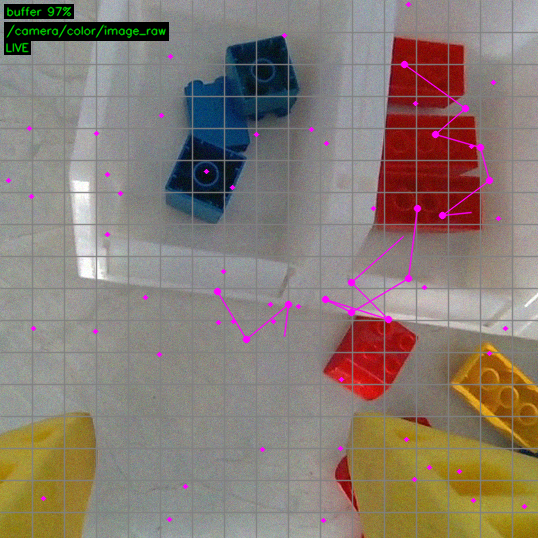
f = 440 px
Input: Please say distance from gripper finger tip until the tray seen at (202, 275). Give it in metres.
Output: Looks like 0.134 m.
